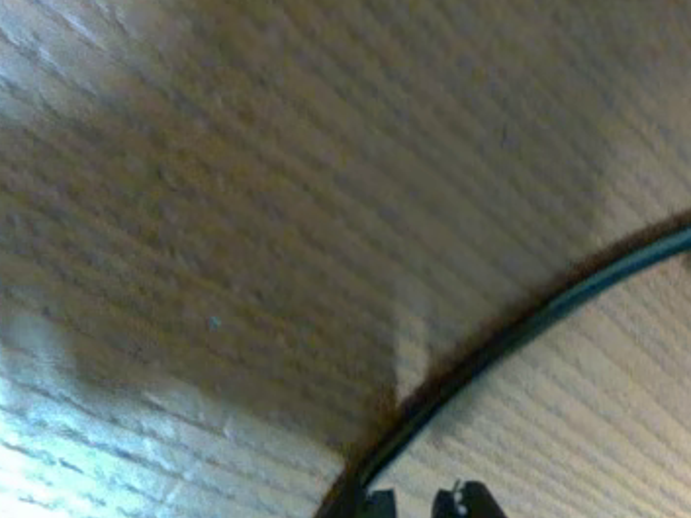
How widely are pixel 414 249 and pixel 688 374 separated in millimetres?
67

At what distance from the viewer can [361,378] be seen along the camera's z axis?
0.320 feet

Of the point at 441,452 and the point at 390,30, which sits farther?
the point at 441,452

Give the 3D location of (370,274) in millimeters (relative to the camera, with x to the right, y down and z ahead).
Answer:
(4, 2, 92)

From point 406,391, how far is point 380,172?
0.118 ft

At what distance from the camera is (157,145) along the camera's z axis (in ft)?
0.259

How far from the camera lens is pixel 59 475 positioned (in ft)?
0.297

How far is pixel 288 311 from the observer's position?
91mm

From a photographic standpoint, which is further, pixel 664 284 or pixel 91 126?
pixel 664 284

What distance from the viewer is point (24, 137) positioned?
2.96 inches

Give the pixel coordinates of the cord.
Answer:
(562, 305)

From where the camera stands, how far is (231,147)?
81 millimetres

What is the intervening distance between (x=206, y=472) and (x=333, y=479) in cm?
2.0

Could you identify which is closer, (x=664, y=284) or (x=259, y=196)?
(x=259, y=196)

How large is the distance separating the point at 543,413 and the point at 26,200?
86mm

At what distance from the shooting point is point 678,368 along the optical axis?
11.6cm

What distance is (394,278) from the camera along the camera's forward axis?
9.3 centimetres

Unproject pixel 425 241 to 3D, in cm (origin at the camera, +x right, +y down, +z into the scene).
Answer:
(1.2, -0.2, 9.2)
